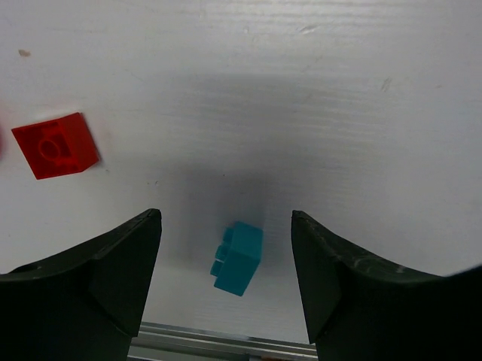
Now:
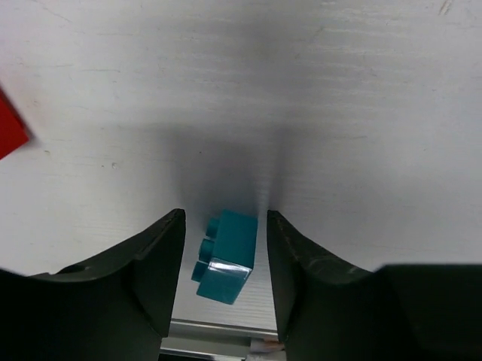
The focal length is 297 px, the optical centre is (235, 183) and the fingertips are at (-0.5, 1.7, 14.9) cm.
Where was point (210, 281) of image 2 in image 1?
[225, 276]
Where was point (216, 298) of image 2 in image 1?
[229, 290]
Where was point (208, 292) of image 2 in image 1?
[224, 284]
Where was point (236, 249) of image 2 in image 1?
[246, 251]
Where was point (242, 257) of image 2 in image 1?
[252, 258]
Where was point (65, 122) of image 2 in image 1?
[127, 149]
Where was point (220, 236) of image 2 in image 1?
[234, 241]
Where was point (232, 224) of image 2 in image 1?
[244, 232]
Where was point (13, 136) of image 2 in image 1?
[90, 157]
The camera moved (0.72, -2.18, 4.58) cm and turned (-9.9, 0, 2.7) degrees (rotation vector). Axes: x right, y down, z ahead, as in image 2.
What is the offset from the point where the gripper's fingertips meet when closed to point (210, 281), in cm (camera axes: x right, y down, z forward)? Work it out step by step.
Match in image 1: (225, 276)
Lens distortion: small
Corrected for the turn = (225, 276) rotated by (9.9, 0, -2.7) degrees = (228, 222)
Shift in y = 222 - 281 = -59 px
Pixels from centre = 222 - 183 = 39 px
Depth = (focal length × move down - pixels from centre × move ahead) / shift = (297 × (-2.18) - 39 × 4.58) / (-59) = (-647.46 - 178.62) / (-59) = -826.08 / (-59) = 14.0 cm
Right of the camera = (x - centre x) × depth / focal length = (210 - 235) × 14.0 / 297 = -1.2 cm
Down from the camera = (y - centre y) × depth / focal length = (281 - 183) × 14.0 / 297 = 4.6 cm
Offset = (right, down, depth) - fingertips = (-1.2, 4.6, 14.0) - (-0.5, 1.7, 14.9) = (-0.7, 2.9, -0.9) cm
Between the fingers? maybe
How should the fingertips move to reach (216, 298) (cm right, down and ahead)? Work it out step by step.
Match in image 1: (229, 290)
Lens distortion: small
Corrected for the turn = (229, 290) rotated by (9.9, 0, -2.7) degrees = (233, 235)
Shift in y = 235 - 298 = -63 px
Pixels from centre = 235 - 183 = 52 px
Depth = (focal length × move down - pixels from centre × move ahead) / shift = (297 × (-2.18) - 52 × 4.58) / (-63) = (-647.46 - 238.16) / (-63) = -885.62 / (-63) = 14.1 cm
Right of the camera = (x - centre x) × depth / focal length = (216 - 235) × 14.1 / 297 = -0.9 cm
Down from the camera = (y - centre y) × depth / focal length = (298 - 183) × 14.1 / 297 = 5.5 cm
Offset = (right, down, depth) - fingertips = (-0.9, 5.5, 14.1) - (-0.5, 1.7, 14.9) = (-0.4, 3.8, -0.8) cm
Between the fingers? maybe
